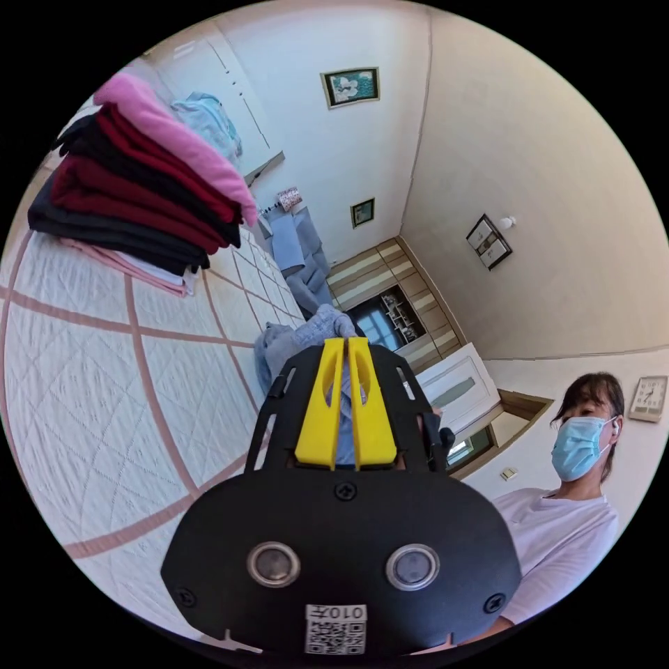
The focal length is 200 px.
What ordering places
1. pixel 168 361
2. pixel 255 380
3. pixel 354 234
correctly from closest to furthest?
pixel 168 361 → pixel 255 380 → pixel 354 234

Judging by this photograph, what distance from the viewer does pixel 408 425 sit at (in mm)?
70

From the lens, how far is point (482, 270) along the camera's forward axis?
102.38 inches

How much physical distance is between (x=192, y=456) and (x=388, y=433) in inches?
10.26

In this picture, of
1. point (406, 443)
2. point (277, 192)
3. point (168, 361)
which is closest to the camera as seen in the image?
point (406, 443)

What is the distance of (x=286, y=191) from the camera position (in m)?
2.00

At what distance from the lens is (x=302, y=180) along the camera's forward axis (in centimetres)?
199.5

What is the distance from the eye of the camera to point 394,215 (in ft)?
11.88

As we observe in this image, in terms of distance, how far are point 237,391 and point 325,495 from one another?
36.2cm

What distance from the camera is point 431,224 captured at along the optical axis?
313.5cm

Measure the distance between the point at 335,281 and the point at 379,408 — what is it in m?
4.69

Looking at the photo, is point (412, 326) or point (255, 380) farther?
point (412, 326)

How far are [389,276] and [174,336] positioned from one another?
468.9cm

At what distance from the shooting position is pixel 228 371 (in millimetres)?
353

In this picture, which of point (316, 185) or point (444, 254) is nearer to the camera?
point (316, 185)

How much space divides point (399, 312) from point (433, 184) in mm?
2873

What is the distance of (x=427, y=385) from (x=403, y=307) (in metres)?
2.51

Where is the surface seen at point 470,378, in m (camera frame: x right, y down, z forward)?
(1.882, 0.513, 2.327)

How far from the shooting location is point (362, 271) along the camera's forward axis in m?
4.48

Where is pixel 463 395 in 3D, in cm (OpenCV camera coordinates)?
(175.0, 74.6, 230.3)

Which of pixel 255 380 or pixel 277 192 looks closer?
pixel 255 380

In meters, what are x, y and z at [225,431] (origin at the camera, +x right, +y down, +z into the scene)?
(-0.177, 0.144, 0.263)

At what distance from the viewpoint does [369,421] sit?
0.07 m
